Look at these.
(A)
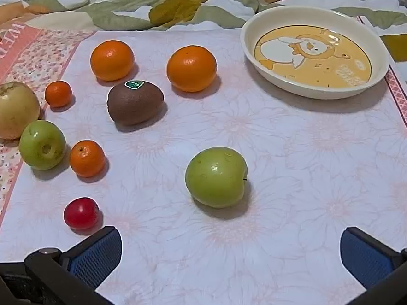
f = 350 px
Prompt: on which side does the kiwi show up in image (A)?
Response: Left.

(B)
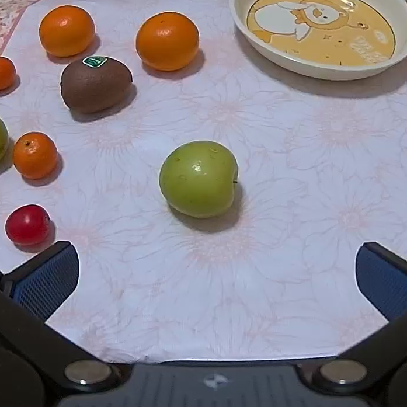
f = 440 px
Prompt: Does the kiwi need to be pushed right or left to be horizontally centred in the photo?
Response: Right.

